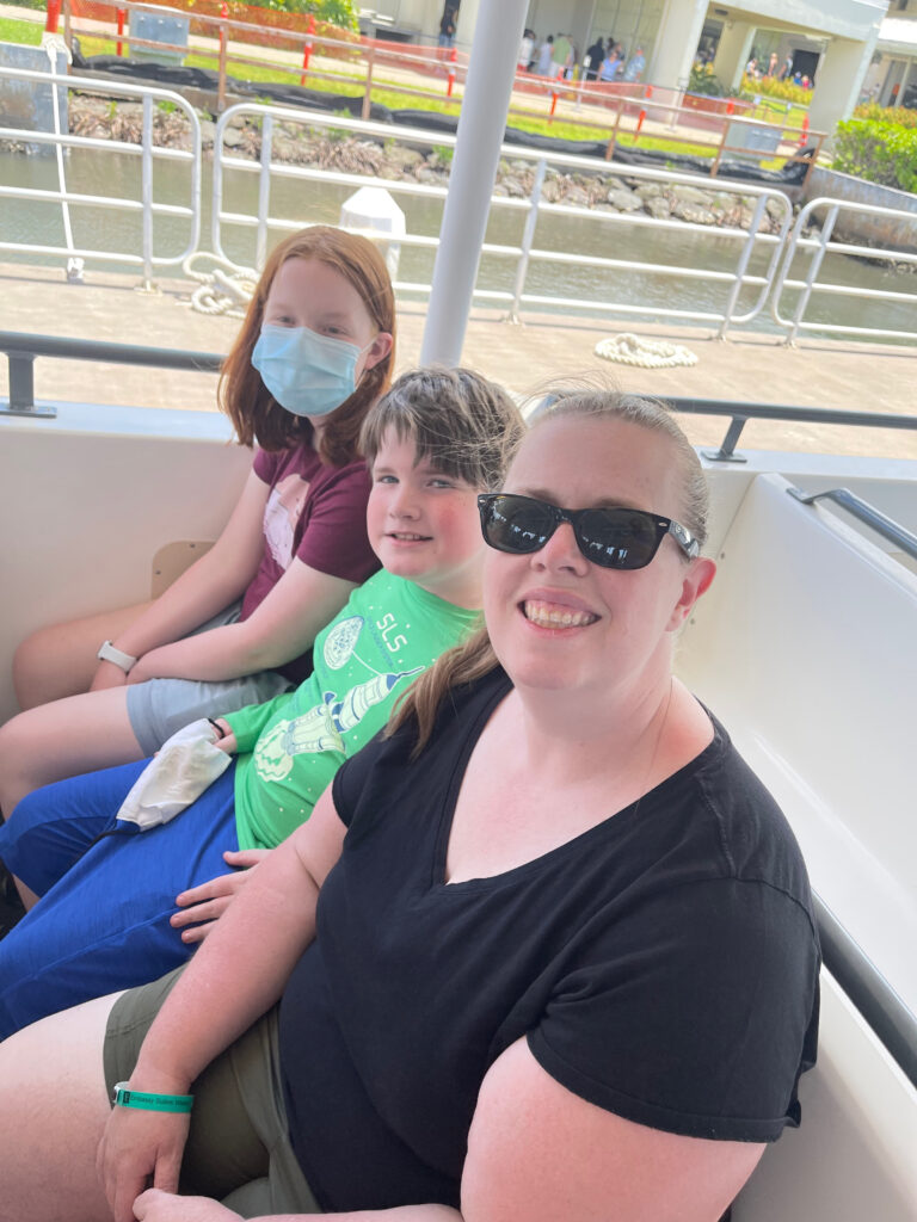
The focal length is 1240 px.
So how long's the green paper wristband? Roughly is fine.
Answer: 0.06 m
Please compare the black sunglasses @ (586, 524) and the blue surgical face mask and say which is nearer to the camera.
Answer: the black sunglasses
I'd like to know the distance between the green paper wristband @ (151, 1100) and the blue surgical face mask @ (306, 368). Roughly is fine.
Answer: 0.77 m
